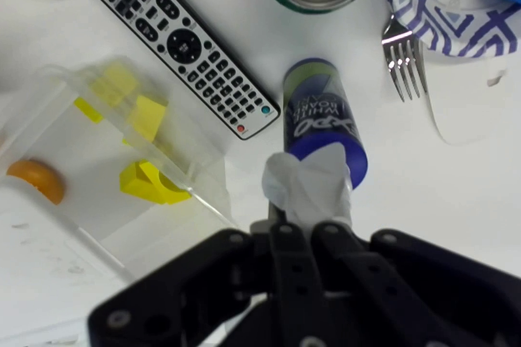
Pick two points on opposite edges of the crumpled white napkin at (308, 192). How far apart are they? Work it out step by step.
True size: about 3.8 cm
Opposite edges: (268, 199), (351, 185)
Apparent size = sqrt((351 - 268)^2 + (199 - 185)^2) = 84 px
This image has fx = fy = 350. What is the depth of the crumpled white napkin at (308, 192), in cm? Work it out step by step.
Distance = focal length * true size / apparent size = 350 * 3.8 / 84 = 15.8 cm
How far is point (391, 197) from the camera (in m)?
0.39
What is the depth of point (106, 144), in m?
0.40
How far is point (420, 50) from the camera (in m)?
0.29
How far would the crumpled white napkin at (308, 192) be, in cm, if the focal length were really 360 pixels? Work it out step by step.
Distance = focal length * true size / apparent size = 360 * 3.8 / 84 = 16.3 cm
